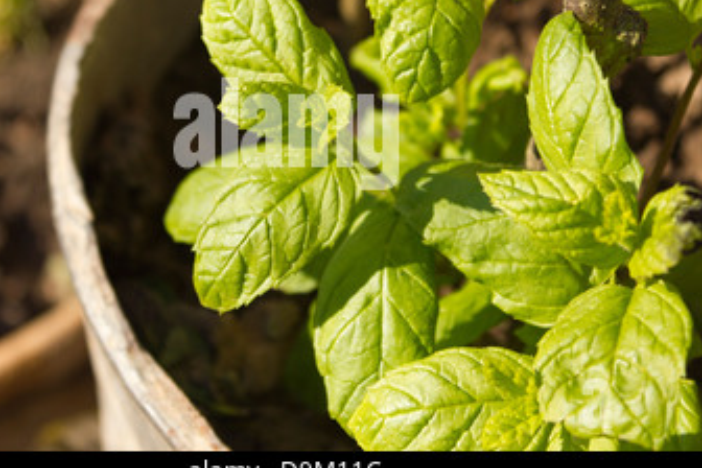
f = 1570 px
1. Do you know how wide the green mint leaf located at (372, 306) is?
approximately 2.9cm
